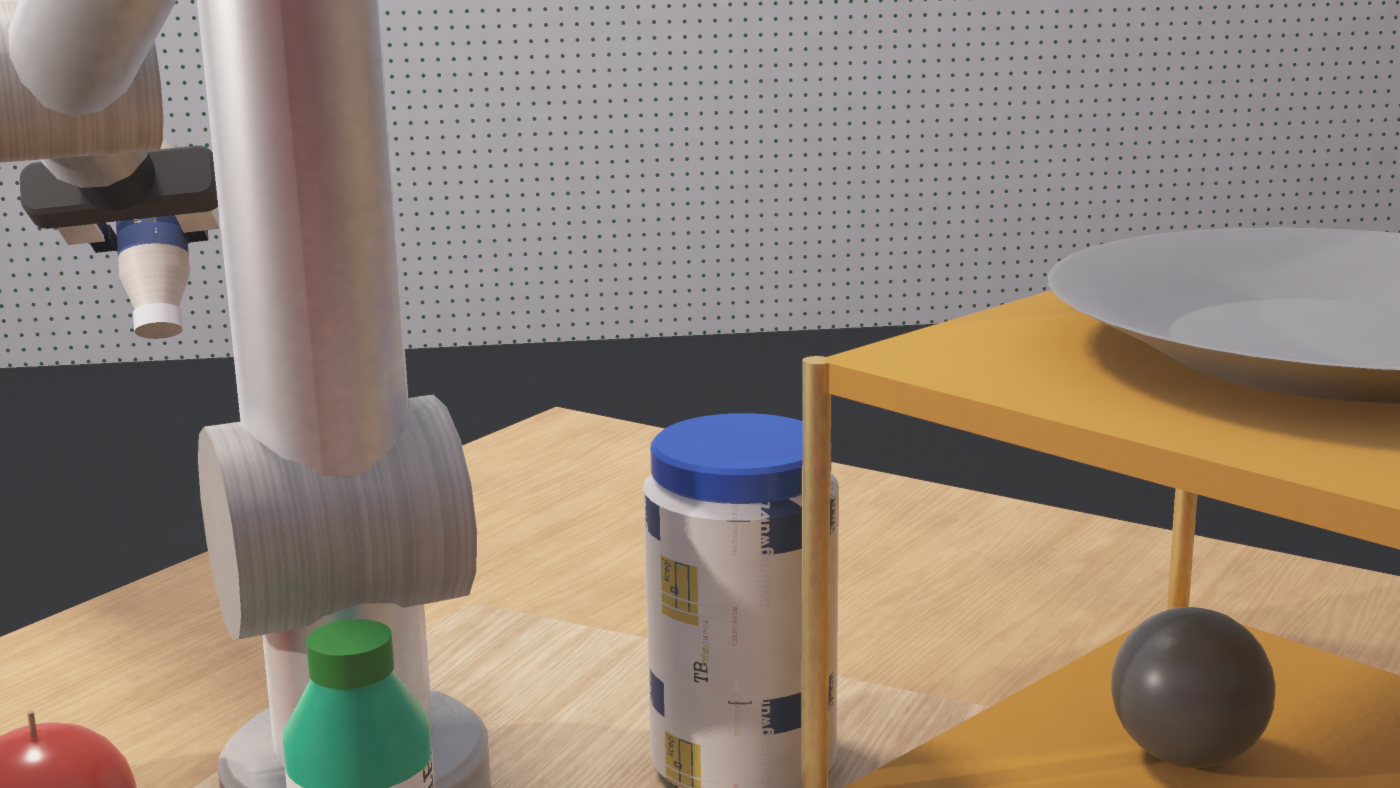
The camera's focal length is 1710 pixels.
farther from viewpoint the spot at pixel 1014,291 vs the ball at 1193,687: The spot at pixel 1014,291.
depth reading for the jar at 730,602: 0.69 m.
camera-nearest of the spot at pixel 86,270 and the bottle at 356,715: The bottle at 356,715.
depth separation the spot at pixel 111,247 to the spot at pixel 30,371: 2.82 m.
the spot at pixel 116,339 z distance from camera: 3.98 m.
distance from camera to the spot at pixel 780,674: 0.70 m.
